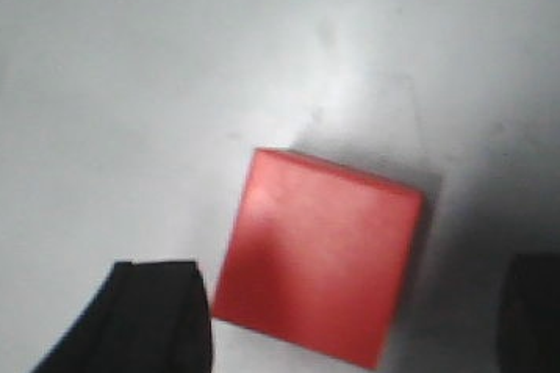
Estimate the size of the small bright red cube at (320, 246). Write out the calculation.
True size ≈ 3.3 cm
Edges: (293, 342), (343, 167)
Apparent size = sqrt((343 - 293)^2 + (342 - 167)^2) = 182 px
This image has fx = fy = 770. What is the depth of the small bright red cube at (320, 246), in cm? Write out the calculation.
Distance from the camera = focal length * true size / apparent size = 770 * 3.3 / 182 = 14.0 cm
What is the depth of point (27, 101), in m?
0.192
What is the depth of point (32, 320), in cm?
18.9
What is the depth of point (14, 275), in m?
0.190
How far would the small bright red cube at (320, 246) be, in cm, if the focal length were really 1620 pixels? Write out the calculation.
Distance from the camera = focal length * true size / apparent size = 1620 * 3.3 / 182 = 29.4 cm
